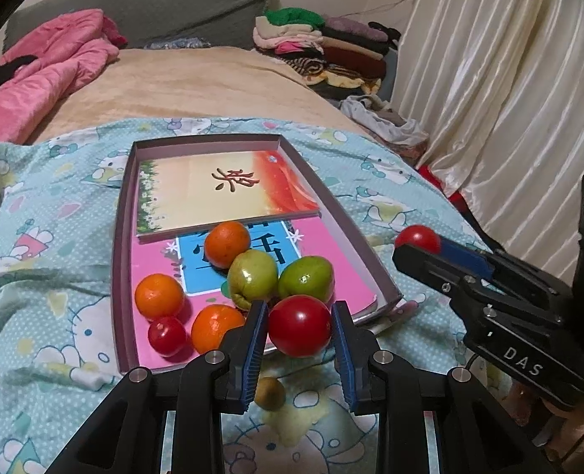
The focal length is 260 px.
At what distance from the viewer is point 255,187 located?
0.301 meters

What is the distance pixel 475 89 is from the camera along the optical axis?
3.118ft

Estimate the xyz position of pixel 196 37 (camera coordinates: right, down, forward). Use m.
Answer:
(-0.667, -1.368, 1.291)

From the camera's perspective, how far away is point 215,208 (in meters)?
0.262

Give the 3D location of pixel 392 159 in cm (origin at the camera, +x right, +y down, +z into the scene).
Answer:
(21.3, -16.7, 50.7)

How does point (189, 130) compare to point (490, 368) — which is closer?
point (490, 368)

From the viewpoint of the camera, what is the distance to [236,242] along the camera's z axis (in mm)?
205

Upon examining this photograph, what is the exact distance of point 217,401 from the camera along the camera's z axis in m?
0.064

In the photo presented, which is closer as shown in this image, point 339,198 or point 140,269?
point 140,269

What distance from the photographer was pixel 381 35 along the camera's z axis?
133.4cm

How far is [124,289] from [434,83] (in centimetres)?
185.9

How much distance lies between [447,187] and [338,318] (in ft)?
4.707

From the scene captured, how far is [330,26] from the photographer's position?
125.9 centimetres

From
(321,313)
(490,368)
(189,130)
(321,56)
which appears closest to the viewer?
(321,313)

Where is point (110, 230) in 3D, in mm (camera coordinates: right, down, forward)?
(-179, -7, 210)

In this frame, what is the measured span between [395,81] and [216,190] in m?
1.731

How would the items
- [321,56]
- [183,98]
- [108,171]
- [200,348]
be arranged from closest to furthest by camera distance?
1. [200,348]
2. [108,171]
3. [183,98]
4. [321,56]

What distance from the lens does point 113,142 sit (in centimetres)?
32.1

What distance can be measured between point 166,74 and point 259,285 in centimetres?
83.8

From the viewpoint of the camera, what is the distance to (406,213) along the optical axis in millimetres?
326

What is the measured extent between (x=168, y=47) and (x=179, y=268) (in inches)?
64.70

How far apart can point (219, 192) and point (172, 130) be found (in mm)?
194

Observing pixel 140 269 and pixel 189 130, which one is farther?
pixel 189 130
